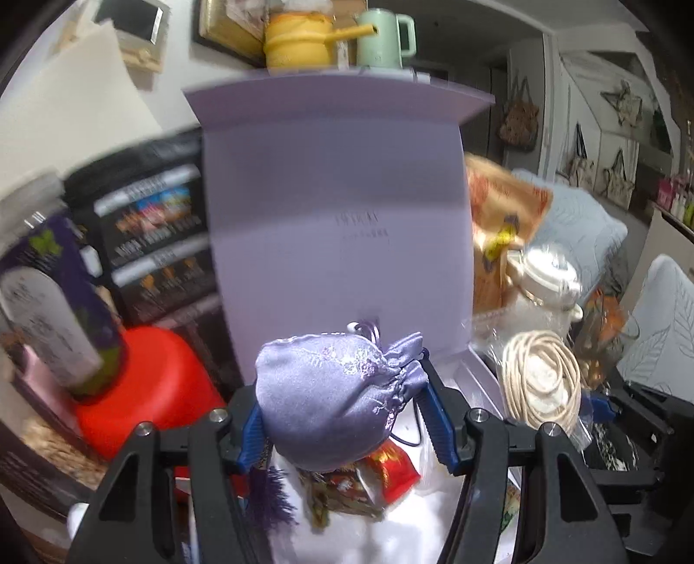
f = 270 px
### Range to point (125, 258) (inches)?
5 inches, roughly.

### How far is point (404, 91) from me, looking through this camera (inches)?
Approximately 6 inches.

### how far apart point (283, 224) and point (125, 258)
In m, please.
About 0.12 metres apart.

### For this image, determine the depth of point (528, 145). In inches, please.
Estimated at 55 inches.

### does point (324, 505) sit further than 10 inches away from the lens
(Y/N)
N

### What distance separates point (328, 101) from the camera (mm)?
It's roughly 154 millimetres from the lens.

